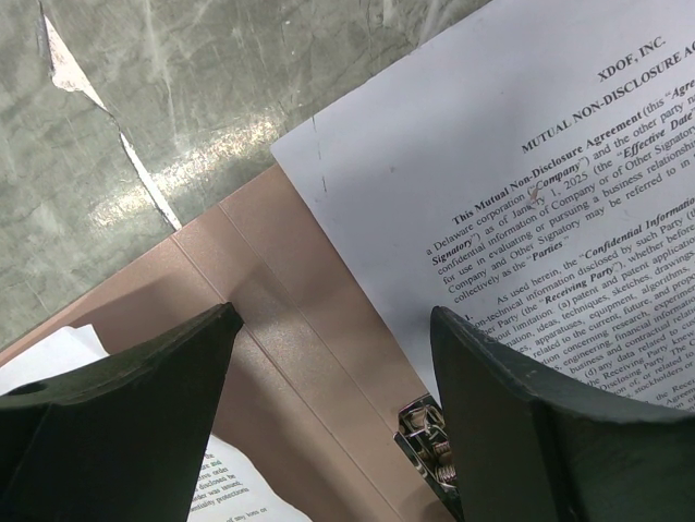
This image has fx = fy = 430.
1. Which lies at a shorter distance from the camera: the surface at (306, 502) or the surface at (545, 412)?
the surface at (545, 412)
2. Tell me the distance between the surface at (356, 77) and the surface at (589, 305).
11.3 centimetres
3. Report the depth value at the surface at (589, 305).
15.2 centimetres
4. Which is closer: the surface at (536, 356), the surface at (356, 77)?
the surface at (356, 77)
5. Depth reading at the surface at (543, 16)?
12.2 centimetres
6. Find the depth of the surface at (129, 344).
15.3 centimetres
